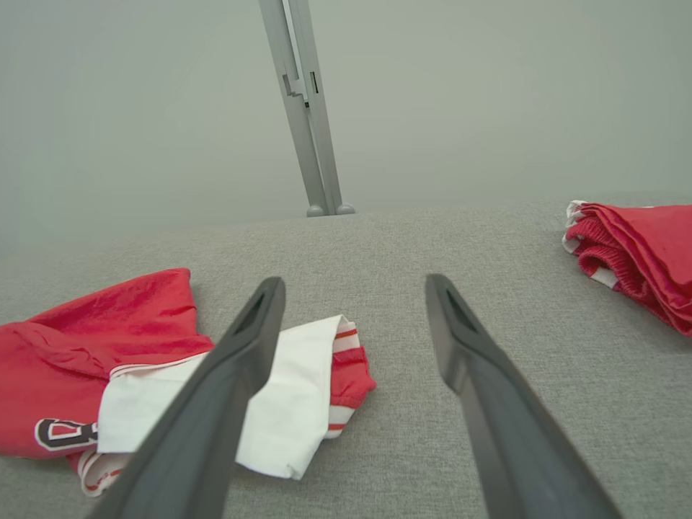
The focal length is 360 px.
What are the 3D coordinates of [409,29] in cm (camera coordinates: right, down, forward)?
(10.3, -36.8, 56.6)

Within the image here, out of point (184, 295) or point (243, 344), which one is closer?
point (243, 344)

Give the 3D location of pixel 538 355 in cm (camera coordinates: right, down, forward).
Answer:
(13.0, 6.4, 23.9)

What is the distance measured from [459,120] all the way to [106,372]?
63.1cm

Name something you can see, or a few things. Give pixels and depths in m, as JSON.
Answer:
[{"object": "grey metal post", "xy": [298, 108], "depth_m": 0.669}, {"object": "garment", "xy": [62, 353], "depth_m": 0.253}]

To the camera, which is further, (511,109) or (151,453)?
(511,109)

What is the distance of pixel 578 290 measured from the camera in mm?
283

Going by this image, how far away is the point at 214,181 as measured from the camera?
2.549 ft

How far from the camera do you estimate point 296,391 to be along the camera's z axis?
0.193 meters

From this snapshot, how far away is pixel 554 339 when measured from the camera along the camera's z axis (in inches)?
9.74

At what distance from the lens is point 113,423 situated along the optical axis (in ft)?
0.610

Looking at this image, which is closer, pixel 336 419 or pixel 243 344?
pixel 243 344

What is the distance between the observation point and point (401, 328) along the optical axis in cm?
27.6

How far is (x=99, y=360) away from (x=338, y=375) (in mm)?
165

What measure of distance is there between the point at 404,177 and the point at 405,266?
0.412m

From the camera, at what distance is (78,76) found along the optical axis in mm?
678

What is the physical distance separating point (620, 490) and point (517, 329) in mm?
108

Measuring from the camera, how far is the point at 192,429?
6.1cm
